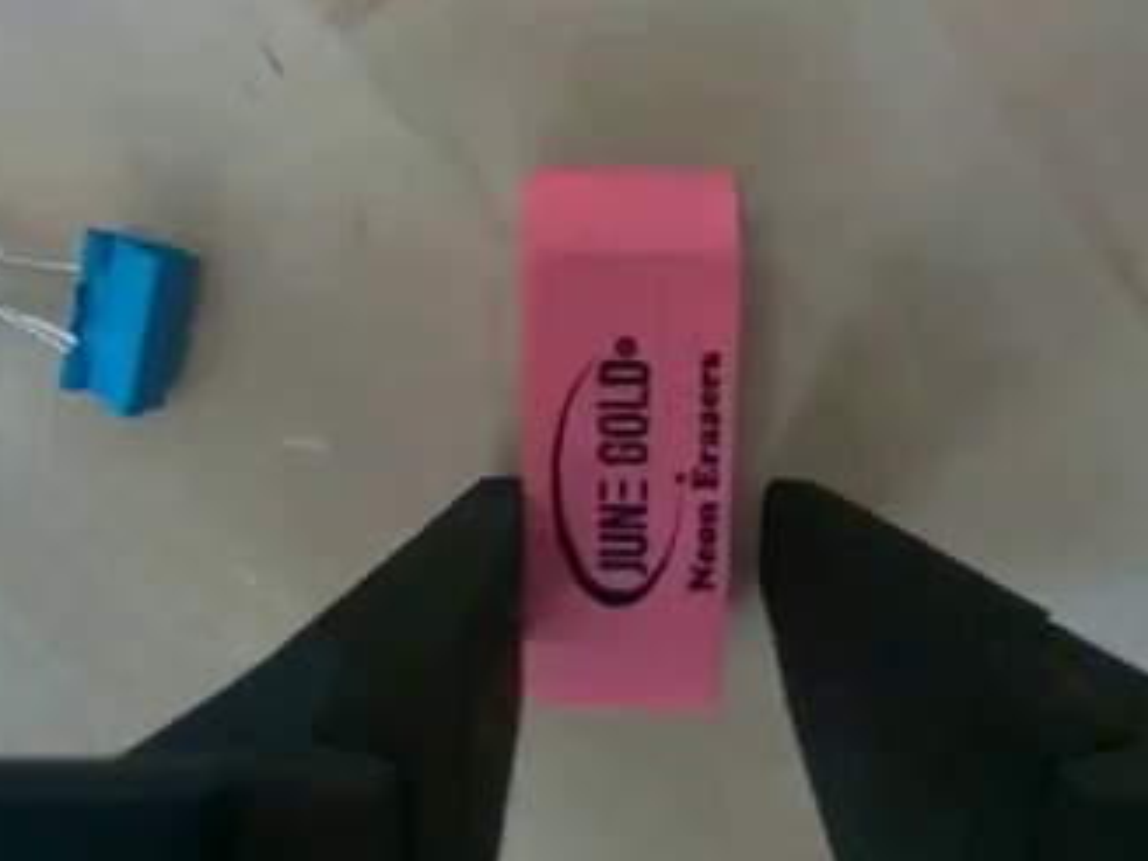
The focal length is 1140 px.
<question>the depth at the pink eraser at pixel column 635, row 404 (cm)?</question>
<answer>10.5 cm.</answer>
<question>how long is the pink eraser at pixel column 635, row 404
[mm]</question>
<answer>51 mm.</answer>
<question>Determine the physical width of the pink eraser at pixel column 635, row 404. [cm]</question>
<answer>1.9 cm.</answer>
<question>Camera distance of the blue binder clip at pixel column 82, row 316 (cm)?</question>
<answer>10.6 cm.</answer>
